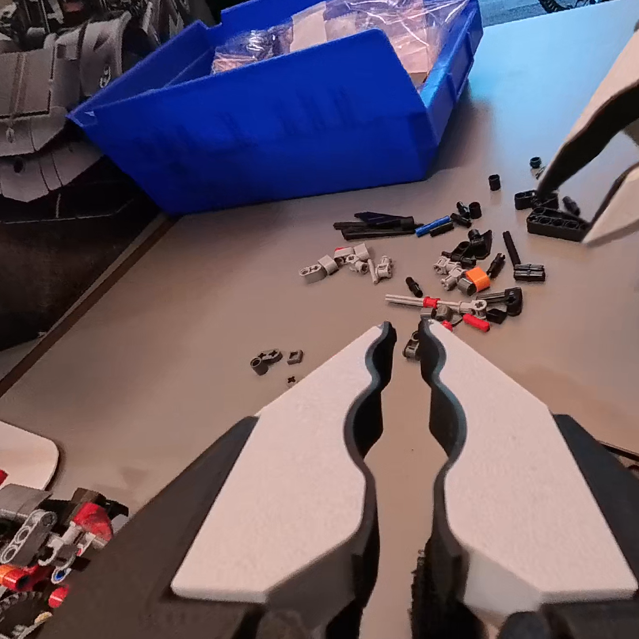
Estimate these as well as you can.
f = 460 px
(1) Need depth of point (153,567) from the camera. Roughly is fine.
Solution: About 7 cm.
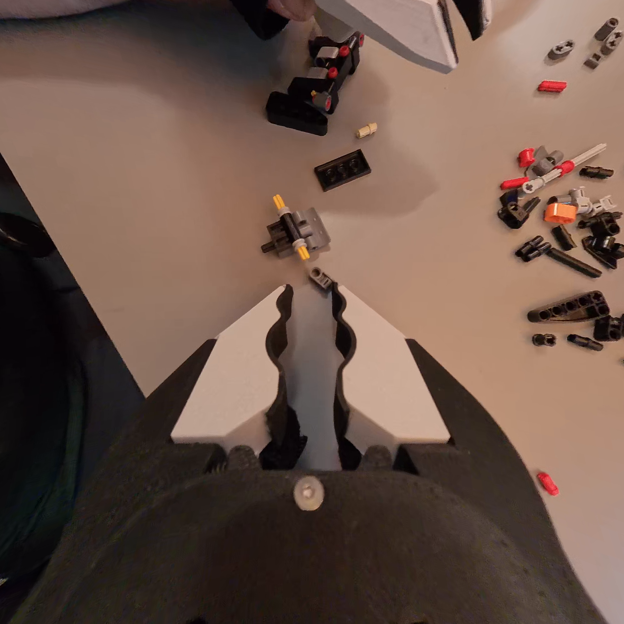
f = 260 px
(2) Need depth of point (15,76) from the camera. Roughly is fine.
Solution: About 17 cm.
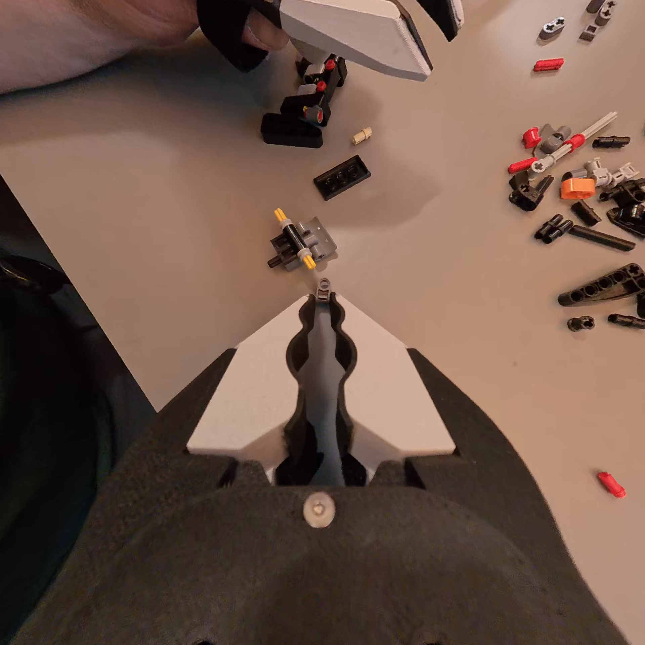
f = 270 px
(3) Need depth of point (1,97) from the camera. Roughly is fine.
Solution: About 20 cm.
